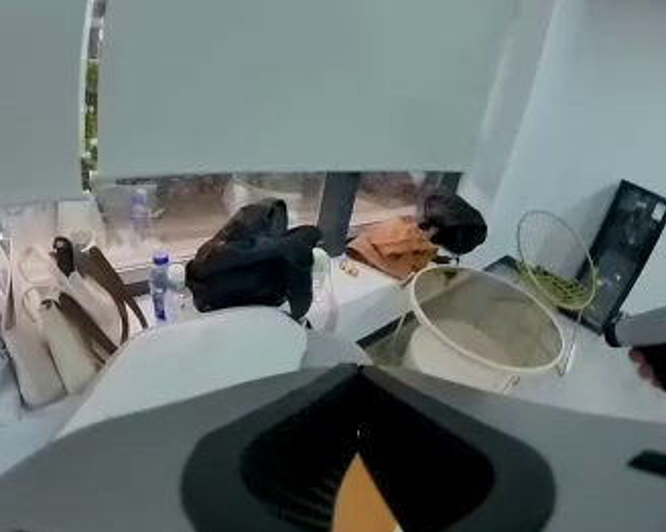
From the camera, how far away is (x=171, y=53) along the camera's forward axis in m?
0.50

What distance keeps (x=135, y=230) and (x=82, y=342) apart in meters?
0.58

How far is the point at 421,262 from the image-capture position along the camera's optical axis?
131.8 centimetres

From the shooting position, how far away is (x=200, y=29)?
0.50 m

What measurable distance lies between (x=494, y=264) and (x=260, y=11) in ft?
8.09

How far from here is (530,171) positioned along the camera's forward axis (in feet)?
6.04

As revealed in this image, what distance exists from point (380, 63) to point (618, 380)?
84.16 inches

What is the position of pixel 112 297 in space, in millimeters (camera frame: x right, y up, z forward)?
(-523, -87, 653)

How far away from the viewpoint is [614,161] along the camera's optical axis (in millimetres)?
1657

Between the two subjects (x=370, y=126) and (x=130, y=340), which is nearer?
(x=130, y=340)

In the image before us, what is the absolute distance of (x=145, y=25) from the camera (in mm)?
436

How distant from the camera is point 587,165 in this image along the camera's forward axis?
181.1cm

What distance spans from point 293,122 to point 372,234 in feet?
2.26

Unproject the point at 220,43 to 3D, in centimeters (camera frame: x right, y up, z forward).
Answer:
(-25.7, 47.9, 54.6)

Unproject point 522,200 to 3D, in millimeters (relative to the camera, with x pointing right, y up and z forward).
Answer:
(1436, 471, 2024)

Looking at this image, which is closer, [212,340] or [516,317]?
[212,340]

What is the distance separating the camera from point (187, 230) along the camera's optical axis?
1.15m

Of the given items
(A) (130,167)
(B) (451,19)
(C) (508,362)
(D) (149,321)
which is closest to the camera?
(A) (130,167)

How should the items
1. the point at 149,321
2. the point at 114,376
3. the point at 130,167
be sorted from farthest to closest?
1. the point at 149,321
2. the point at 130,167
3. the point at 114,376

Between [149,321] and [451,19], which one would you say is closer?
[149,321]

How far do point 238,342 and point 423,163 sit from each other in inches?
42.49

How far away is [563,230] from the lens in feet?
6.86

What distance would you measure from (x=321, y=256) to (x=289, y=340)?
0.30 meters
